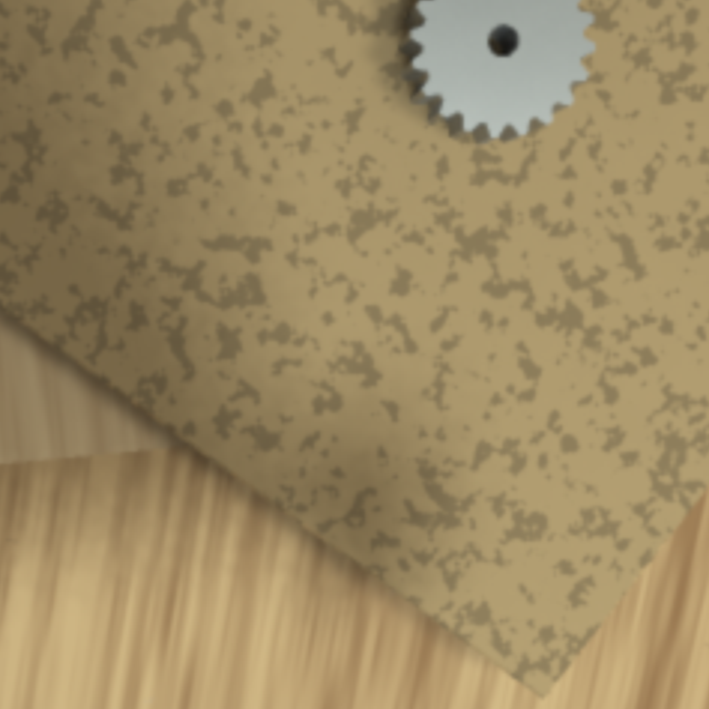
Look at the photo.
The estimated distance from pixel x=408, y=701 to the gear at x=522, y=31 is 153 mm.
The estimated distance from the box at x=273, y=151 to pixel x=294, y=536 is 90 mm.
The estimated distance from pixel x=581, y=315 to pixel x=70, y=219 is 112 mm.
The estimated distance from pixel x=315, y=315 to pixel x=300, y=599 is 71 mm.
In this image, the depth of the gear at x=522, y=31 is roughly 266 mm.
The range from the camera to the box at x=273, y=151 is 269 mm.
